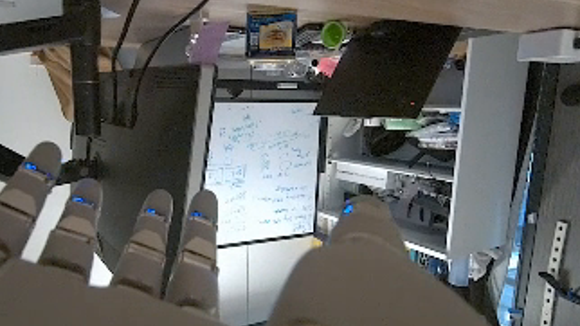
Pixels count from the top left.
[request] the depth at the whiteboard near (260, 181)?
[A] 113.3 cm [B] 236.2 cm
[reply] B
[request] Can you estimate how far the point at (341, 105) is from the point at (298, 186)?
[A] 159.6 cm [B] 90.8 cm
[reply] A
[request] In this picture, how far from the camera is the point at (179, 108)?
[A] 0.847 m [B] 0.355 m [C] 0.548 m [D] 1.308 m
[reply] C
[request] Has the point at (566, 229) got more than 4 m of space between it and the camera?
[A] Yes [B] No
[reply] B
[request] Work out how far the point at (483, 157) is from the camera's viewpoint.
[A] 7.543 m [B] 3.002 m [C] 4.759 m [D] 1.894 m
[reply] D
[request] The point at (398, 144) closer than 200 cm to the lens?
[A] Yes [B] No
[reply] B
